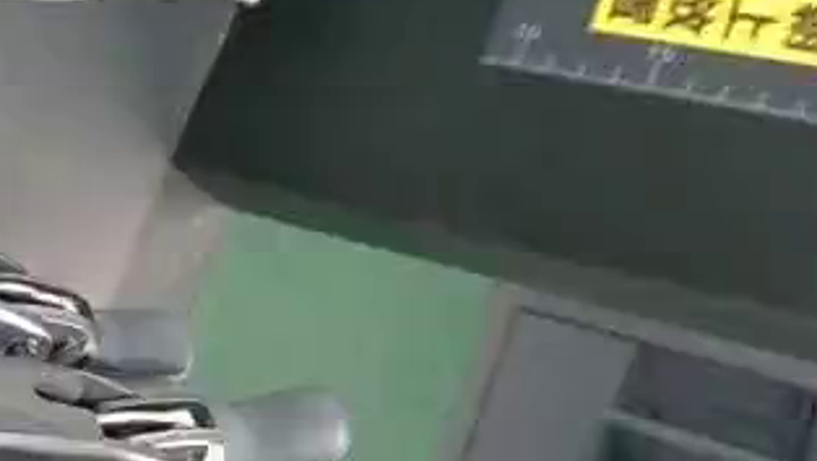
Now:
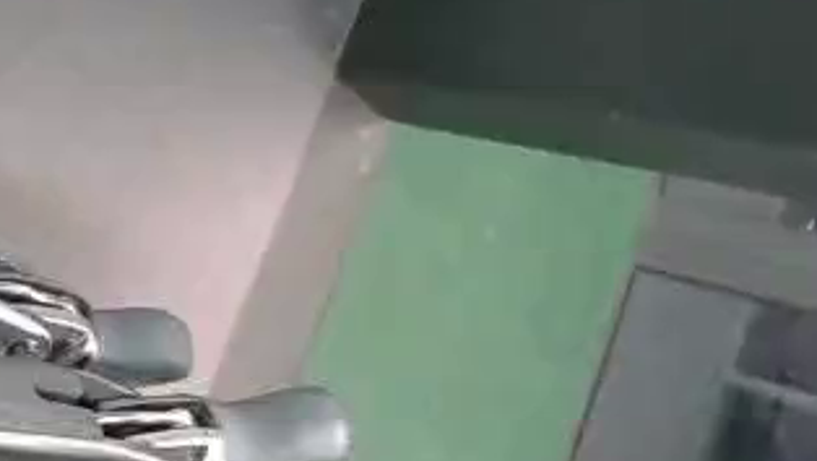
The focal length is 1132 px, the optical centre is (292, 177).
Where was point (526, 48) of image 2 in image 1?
[348, 153]
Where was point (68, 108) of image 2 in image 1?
out of view
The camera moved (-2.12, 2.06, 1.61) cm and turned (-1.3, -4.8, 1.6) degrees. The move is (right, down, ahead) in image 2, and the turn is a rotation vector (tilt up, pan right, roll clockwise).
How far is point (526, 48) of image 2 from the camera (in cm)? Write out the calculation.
Same point in image 1: (348, 153)
Lens distortion: small
Without the rotation = (348, 153) rotated by (1.3, 4.8, -1.6) degrees = (443, 124)
Parallax in x = 443 - 526 = -83 px
Pixels from centre = 443 - 292 = 151 px
Depth = (focal length * move right - pixels from centre * move ahead) / parallax = (1132 * (-2.12) - 151 * 1.61) / (-83) = (-2399.84 - 243.11) / (-83) = -2642.95 / (-83) = 31.8 cm
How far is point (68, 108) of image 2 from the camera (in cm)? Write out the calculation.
Same point in image 1: out of view, so can't triangulate
Depth by eye: about 25.8 cm
